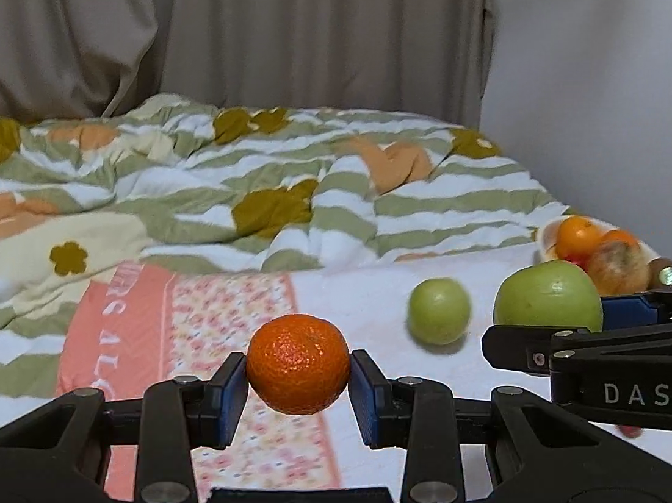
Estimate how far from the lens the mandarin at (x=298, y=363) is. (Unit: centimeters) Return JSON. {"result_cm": 13.2}
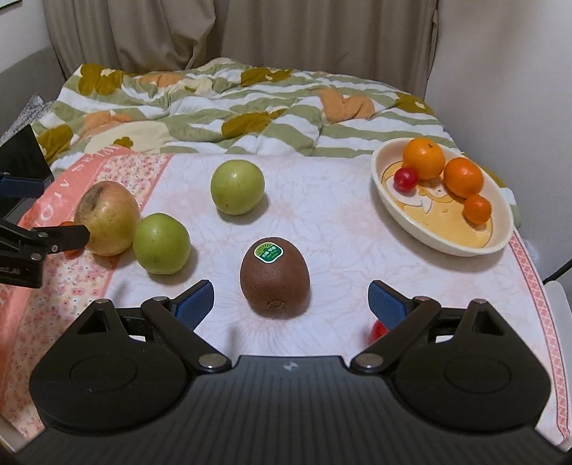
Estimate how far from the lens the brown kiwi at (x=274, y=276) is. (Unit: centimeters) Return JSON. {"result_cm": 18.4}
